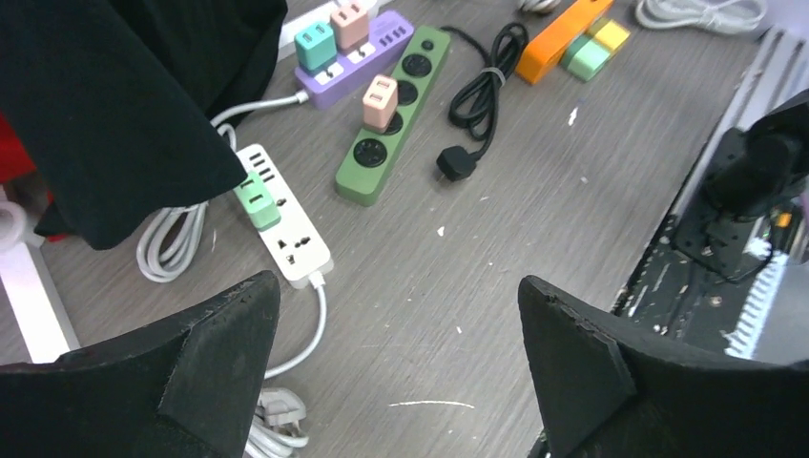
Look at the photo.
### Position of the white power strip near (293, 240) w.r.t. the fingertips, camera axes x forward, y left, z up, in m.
0.254, 0.106, 0.009

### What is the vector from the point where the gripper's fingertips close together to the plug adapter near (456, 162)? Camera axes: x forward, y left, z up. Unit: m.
0.286, -0.058, 0.091

